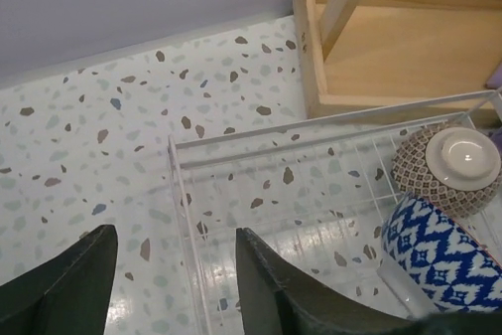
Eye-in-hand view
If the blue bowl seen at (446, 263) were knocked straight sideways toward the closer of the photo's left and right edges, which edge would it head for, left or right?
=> right
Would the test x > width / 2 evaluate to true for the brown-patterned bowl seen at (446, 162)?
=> yes
